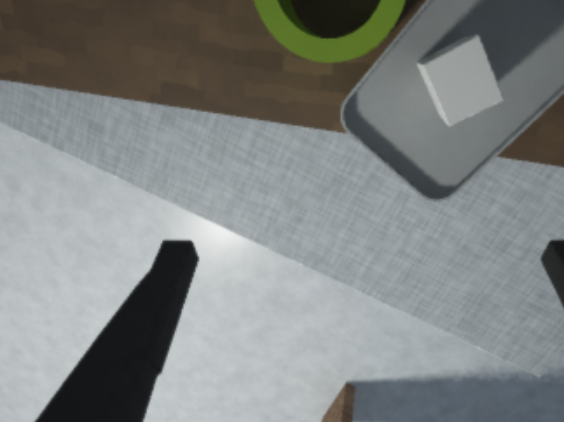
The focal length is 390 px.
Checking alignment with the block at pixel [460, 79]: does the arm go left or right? Right
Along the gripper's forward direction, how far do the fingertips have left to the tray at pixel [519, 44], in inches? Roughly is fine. 9 inches
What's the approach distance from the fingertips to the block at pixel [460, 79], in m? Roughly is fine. 0.18 metres
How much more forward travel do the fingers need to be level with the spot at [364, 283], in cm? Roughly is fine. 17 centimetres
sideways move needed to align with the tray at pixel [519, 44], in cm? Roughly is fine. 13 centimetres right
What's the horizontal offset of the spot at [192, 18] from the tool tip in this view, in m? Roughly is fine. 0.13 metres left
